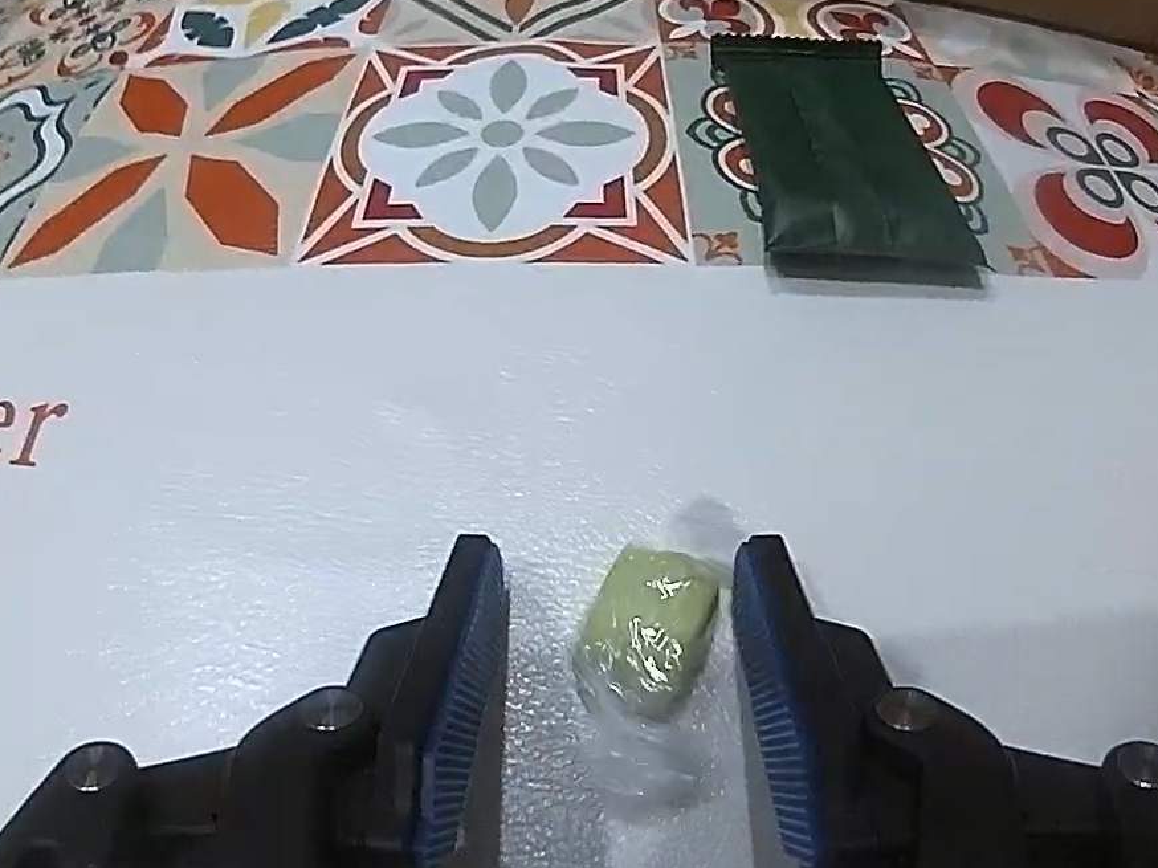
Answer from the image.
(1) How wide is the light green candy packet @ (652, 614), for grasping purposes? Measure in mm.
Solution: 20 millimeters
(2) What is the depth value of the dark green packet @ (851, 195)? Measure in mm.
Solution: 181 millimeters
(3) How far is the light green candy packet @ (652, 614) from me, looking through this camera? Measure in mm.
Solution: 121 millimeters
